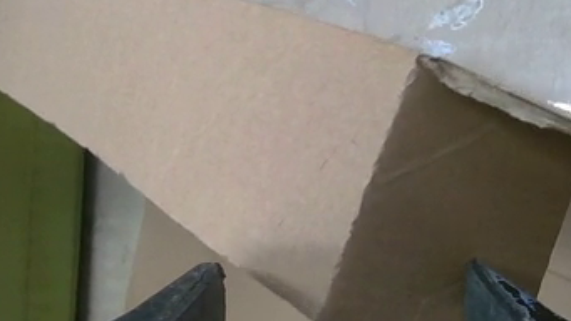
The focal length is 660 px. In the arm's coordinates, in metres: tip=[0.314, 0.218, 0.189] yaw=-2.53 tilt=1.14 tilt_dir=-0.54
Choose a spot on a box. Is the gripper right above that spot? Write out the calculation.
Box: at (320, 154)
Going straight down, the gripper lands at: (340, 276)
Error right in the image ≈ 0.006 m, ignoring height (the point only appears left of the landing spot because of the viewpoint)
Error up in the image ≈ 0.026 m
Image right, in the arm's axes = (cos(yaw), sin(yaw)) = (cos(-2.53), sin(-2.53)) = (-0.819, -0.574)
Image up, in the arm's axes = (-sin(yaw), cos(yaw)) = (0.574, -0.819)
Move = error right × image right + error up × image up = 0.006 × (-0.819, -0.574) + 0.026 × (0.574, -0.819) = (0.010, -0.025) m
Goal = tip + move = (0.314, 0.218) + (0.010, -0.025) = (0.324, 0.193) m
Length of the move = √(0.010² + (-0.025)²) = 0.027 m
Lined up (within 0.02 m)? 0.027 ≥ 0.02, so no
